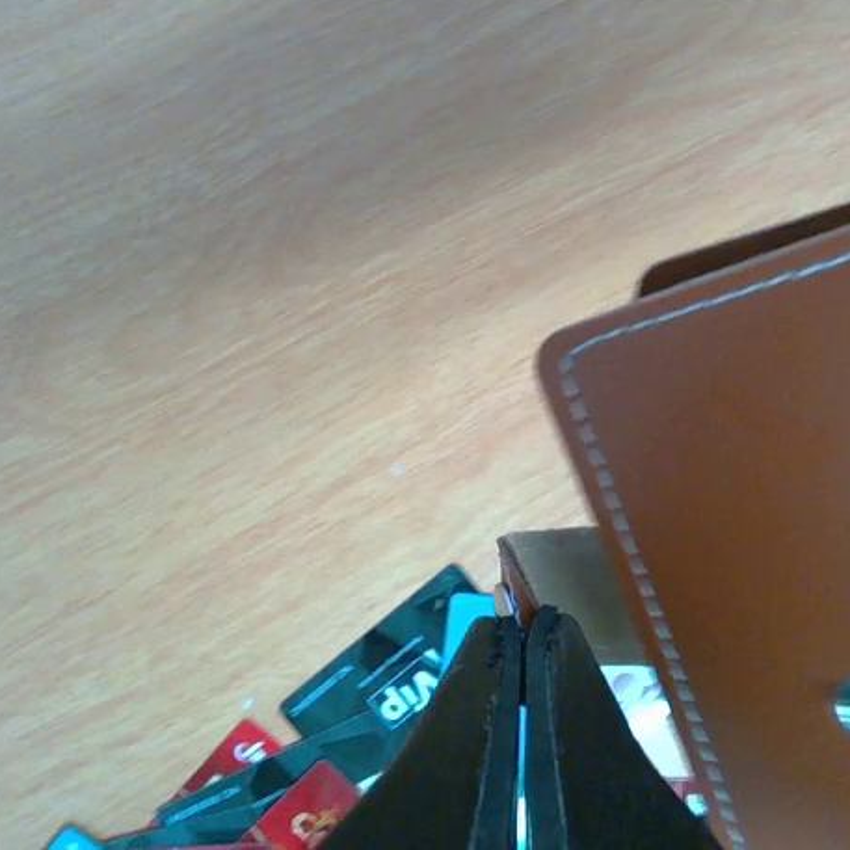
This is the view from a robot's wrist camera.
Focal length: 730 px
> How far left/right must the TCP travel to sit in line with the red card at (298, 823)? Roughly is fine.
left: 0.08m
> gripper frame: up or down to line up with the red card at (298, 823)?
down
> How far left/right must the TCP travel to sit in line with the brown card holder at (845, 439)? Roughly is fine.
right: 0.03m
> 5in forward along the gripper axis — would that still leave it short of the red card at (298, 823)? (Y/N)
N
